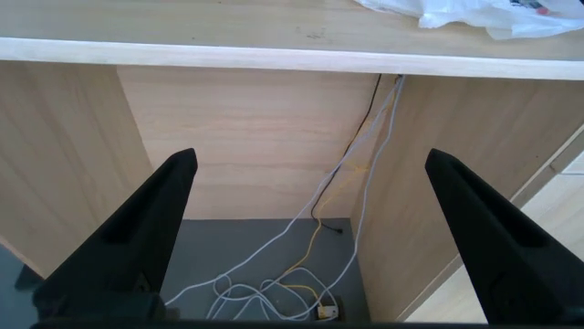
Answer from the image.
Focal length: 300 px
A string stretched from point (245, 44) to point (565, 200) would measure 50.2 centimeters.
Point (320, 58) and point (297, 55) are 2.2 centimeters apart.
Seen from the camera, point (565, 200) lies at a depth of 43.8 centimeters.
Measured point to point, point (196, 272) and point (26, 82) are 77.8 centimeters apart.
